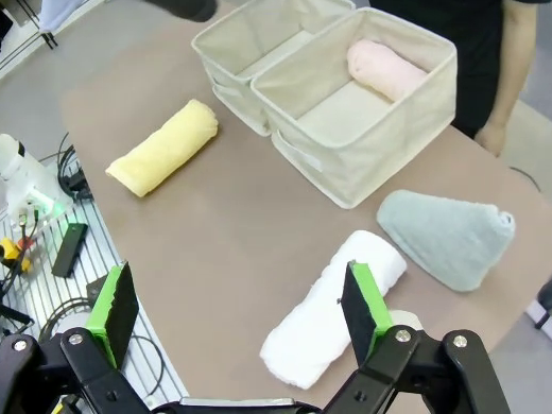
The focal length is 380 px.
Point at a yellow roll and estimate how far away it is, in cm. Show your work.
Location: (141, 170)
Opposite edges: (123, 183), (212, 113)
Size in the image = √((212 - 123)² + (183 - 113)²) = 113 px
True size ≈ 21.5 cm
Depth = focal length × true size / size in the image = 380 × 21.5 / 113 = 72.3 cm
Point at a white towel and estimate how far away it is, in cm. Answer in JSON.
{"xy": [311, 337], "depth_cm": 41.7}
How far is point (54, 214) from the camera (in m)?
1.012
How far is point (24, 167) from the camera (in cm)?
94.7
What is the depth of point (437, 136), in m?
0.587
